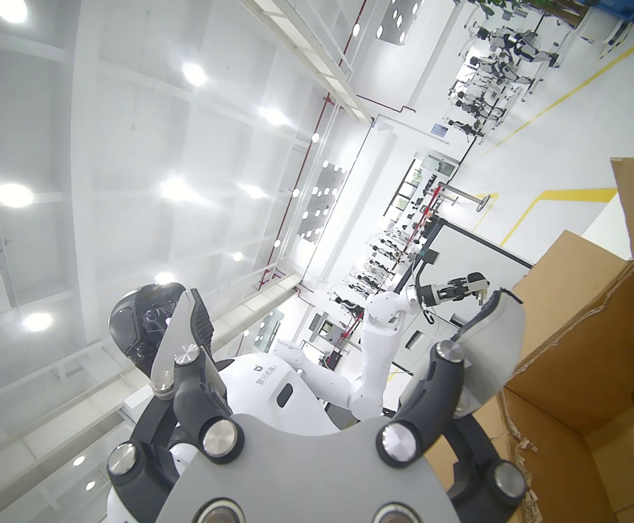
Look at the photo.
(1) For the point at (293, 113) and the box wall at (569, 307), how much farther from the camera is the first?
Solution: 13 ft
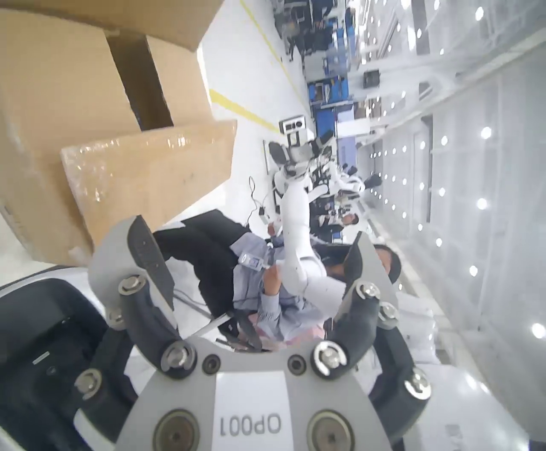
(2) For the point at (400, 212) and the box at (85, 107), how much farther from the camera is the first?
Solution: 23 ft
